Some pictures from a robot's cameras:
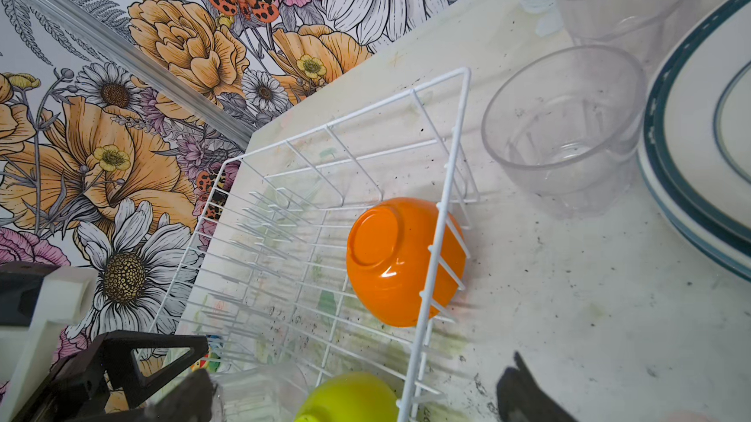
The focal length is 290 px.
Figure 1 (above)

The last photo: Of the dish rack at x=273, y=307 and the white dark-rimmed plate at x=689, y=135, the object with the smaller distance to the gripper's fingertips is the white dark-rimmed plate.
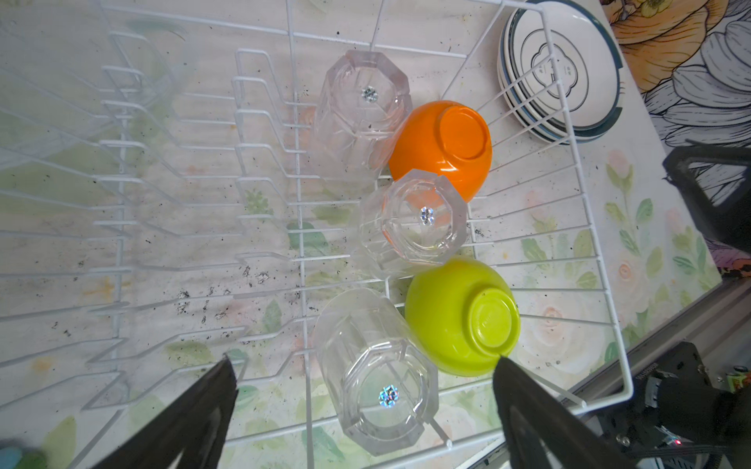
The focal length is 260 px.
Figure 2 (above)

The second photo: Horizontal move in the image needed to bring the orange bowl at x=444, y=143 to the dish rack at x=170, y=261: left.
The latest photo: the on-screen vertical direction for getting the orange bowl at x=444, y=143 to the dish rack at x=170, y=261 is down
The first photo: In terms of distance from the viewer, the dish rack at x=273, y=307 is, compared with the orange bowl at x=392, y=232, farther.
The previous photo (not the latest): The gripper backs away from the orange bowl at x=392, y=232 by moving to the left.
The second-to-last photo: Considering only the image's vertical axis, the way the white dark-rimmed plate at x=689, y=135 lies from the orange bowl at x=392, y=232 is up.
